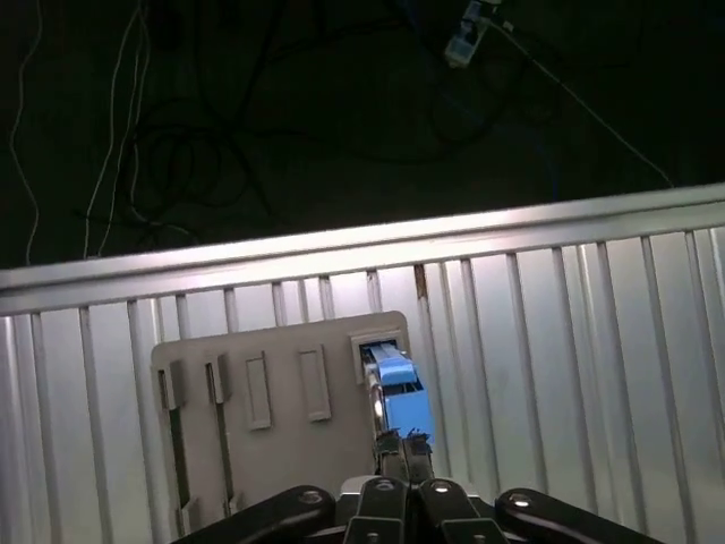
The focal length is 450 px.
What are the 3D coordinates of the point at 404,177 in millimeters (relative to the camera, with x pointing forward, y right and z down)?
(1208, 115, -270)

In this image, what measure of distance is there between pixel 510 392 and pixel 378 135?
96.6 centimetres

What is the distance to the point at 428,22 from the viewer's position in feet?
3.983

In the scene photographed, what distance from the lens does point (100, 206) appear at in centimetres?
120.4

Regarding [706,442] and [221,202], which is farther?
[221,202]

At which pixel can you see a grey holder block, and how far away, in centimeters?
(271,452), 35.5 centimeters

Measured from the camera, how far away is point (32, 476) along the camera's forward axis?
14.02 inches

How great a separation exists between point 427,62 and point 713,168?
33.49 inches

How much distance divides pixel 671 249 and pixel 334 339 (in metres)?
0.299

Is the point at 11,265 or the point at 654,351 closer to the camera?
the point at 654,351

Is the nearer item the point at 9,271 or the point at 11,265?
the point at 9,271

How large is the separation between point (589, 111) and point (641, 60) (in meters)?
0.215

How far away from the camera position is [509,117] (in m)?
1.221

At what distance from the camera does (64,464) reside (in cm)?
35.7

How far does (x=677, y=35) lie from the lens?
1252mm

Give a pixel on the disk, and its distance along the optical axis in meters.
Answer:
(397,390), 0.215 meters

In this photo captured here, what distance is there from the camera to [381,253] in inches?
14.79

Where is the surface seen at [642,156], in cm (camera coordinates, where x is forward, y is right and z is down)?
(123.3, 78.0, -33.5)

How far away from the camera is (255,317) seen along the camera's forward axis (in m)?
0.368
